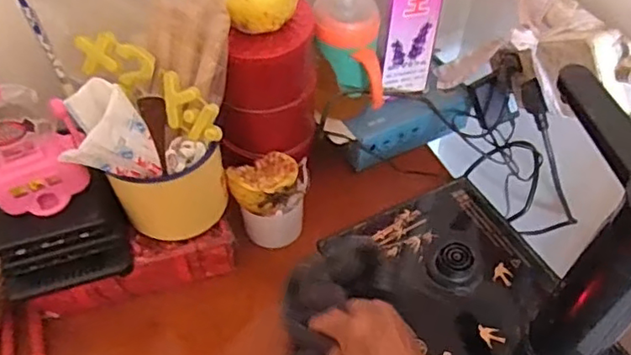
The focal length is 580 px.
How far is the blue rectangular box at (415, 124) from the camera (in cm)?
68.4
